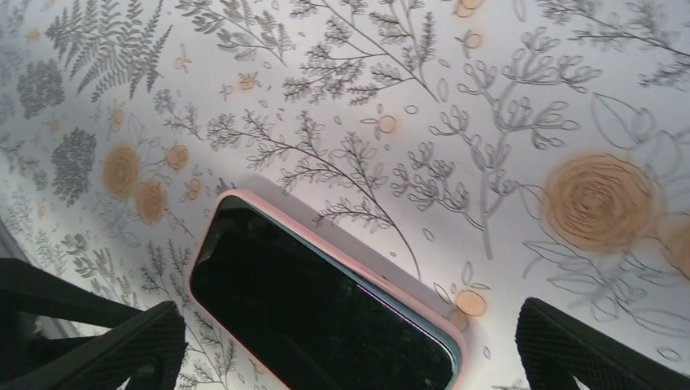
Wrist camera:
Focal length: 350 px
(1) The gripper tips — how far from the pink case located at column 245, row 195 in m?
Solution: 0.122
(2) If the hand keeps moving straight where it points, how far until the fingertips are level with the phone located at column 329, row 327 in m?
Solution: 0.052
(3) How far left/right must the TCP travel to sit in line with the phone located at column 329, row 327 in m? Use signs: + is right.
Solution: -0.012
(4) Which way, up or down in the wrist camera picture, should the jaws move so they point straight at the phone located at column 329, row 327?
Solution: down
